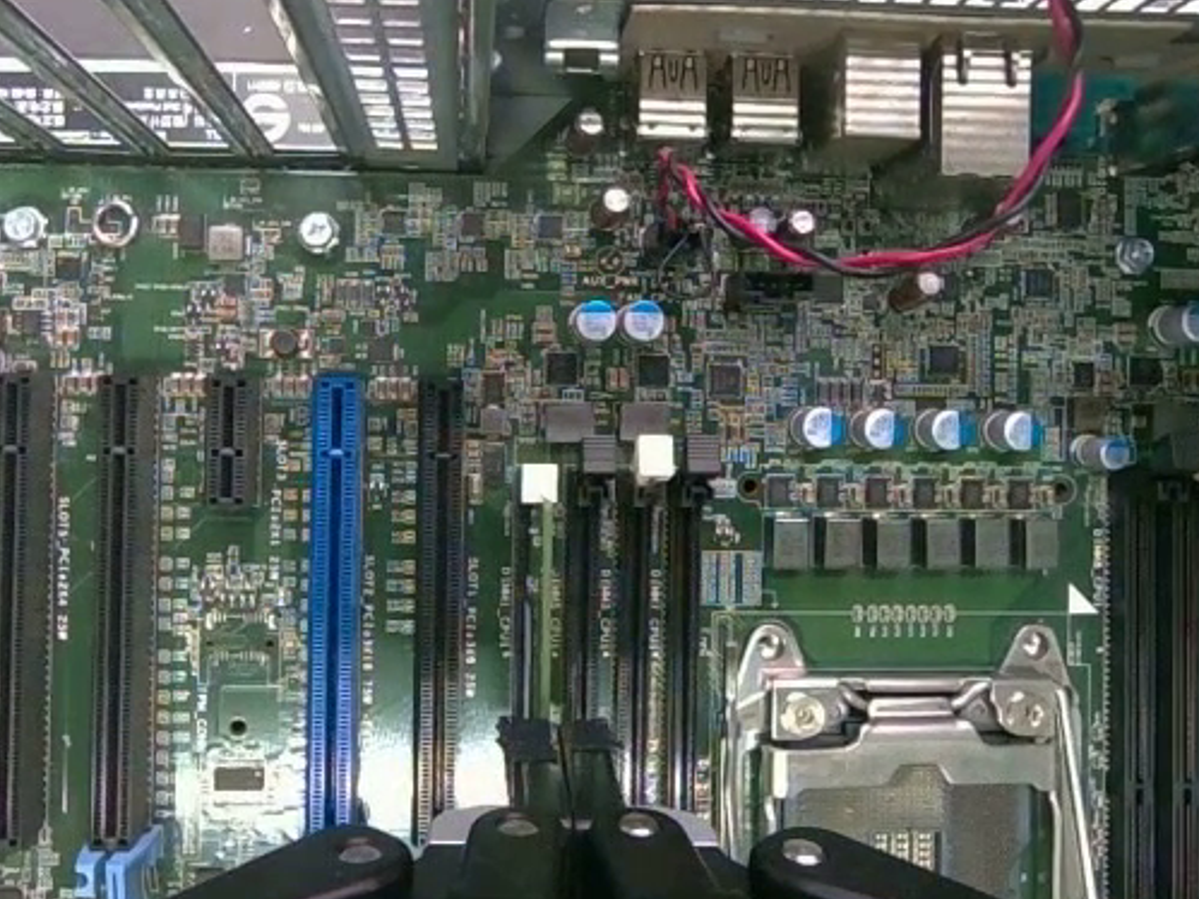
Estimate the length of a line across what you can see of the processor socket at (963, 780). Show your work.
Actual span ≈ 6.7 cm
Edge pixels: (761, 782), (1082, 779)
Span in the image = sqrt((1082 - 761)^2 + (782 - 779)^2) = 321 px
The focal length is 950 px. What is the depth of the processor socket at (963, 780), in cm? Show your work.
Depth = focal length * actual span / span in the image = 950 * 6.7 / 321 = 19.8 cm
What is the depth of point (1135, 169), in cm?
19.7
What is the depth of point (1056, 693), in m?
0.192
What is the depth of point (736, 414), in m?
0.194
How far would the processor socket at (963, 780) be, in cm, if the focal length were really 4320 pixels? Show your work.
Depth = focal length * actual span / span in the image = 4320 * 6.7 / 321 = 90.2 cm
